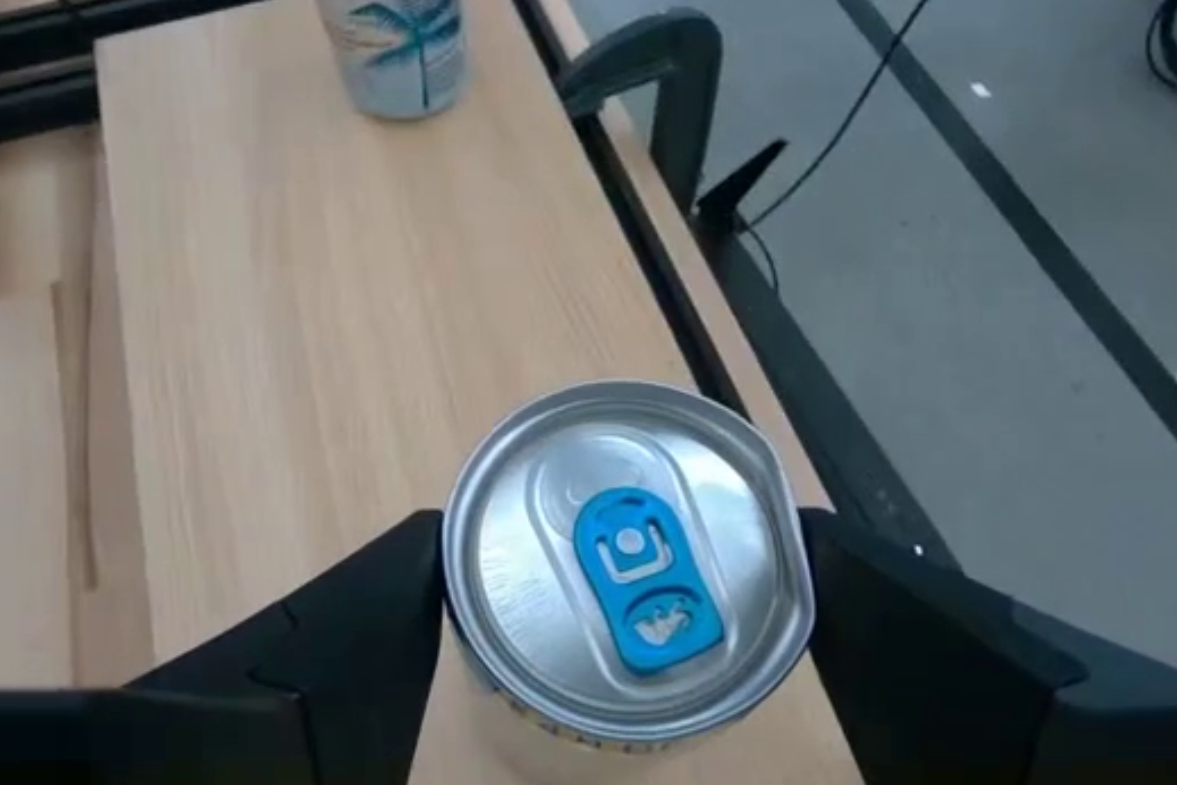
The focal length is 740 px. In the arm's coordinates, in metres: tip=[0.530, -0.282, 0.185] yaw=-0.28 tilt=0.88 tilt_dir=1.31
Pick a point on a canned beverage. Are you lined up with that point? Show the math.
Canned beverage: at (627, 575)
Spot straight below the gripper: (634, 536)
Gap right in the image ≈ -0.002 m
Gap up in the image ≈ -0.008 m
Image right, in the arm's axes = (cos(yaw), sin(yaw)) = (cos(-0.28), sin(-0.28)) = (0.961, -0.276)
Image up, in the arm's axes = (-sin(yaw), cos(yaw)) = (0.276, 0.961)
Move = gap right × image right + gap up × image up = -0.002 × (0.961, -0.276) + (-0.008) × (0.276, 0.961) = (-0.004, -0.007) m
Goal = tip + move = (0.530, -0.282) + (-0.004, -0.007) = (0.526, -0.289) m
Distance to move = √((-0.004)² + (-0.007)²) = 0.008 m
Lined up (within 0.02 m)? 0.008 < 0.02, so yes
